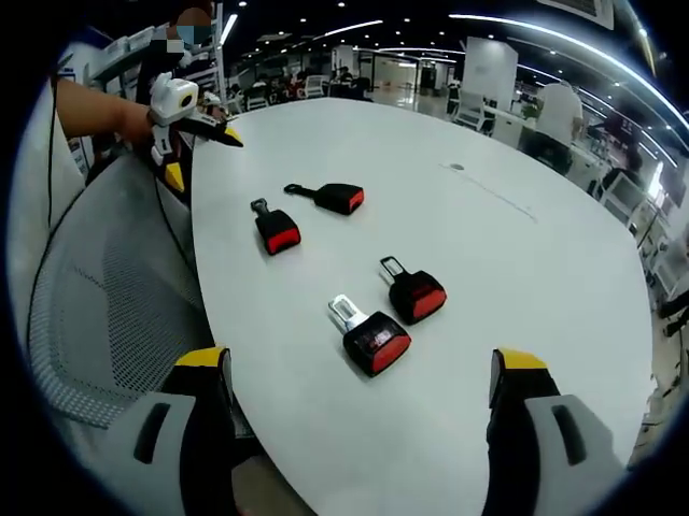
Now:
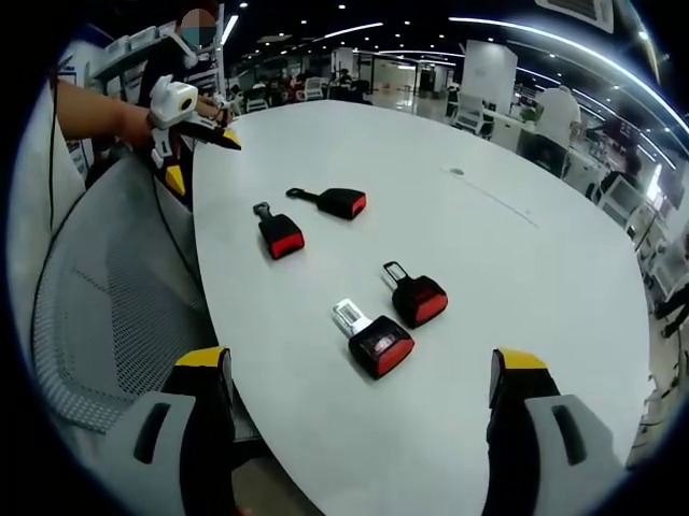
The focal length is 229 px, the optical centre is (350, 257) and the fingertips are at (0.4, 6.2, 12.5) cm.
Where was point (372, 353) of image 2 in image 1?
[367, 350]
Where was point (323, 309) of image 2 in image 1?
[319, 305]
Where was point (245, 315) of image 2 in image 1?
[241, 312]
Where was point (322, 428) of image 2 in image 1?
[316, 427]
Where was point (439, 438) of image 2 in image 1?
[437, 438]
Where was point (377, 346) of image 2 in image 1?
[372, 343]
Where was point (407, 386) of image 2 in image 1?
[404, 383]
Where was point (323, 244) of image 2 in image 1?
[320, 239]
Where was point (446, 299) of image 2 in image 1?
[444, 295]
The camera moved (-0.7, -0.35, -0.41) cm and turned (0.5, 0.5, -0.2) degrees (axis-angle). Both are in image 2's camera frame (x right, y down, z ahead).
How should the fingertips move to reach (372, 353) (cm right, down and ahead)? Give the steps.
Same point in image 1: (367, 350)
Lens distortion: small
Without the rotation = (367, 350) rotated by (-0.5, -0.5, 0.2) degrees = (365, 352)
Parallax in x = 365 - 372 = -7 px, too small to triangulate
Estimated depth ≈ 19.8 cm
Right of the camera ≈ 2.0 cm
Down from the camera ≈ 8.9 cm
From the fingertips = (right, down, depth) - fingertips = (2.0, 8.9, 19.8) - (0.4, 6.2, 12.5) = (1.6, 2.7, 7.3) cm
Is that point where the fingertips would close? no
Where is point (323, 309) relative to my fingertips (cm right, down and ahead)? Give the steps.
Same point in image 1: (319, 305)
Lens distortion: small
Without the rotation = (319, 305) rotated by (-0.5, -0.5, 0.2) degrees = (317, 307)
Parallax in x = 317 - 323 = -6 px, too small to triangulate
Estimated depth ≈ 26.3 cm
Right of the camera ≈ -3.2 cm
Down from the camera ≈ 6.1 cm
From the fingertips = (right, down, depth) - fingertips = (-3.2, 6.1, 26.3) - (0.4, 6.2, 12.5) = (-3.6, -0.1, 13.8) cm
Is that point where the fingertips would close? no
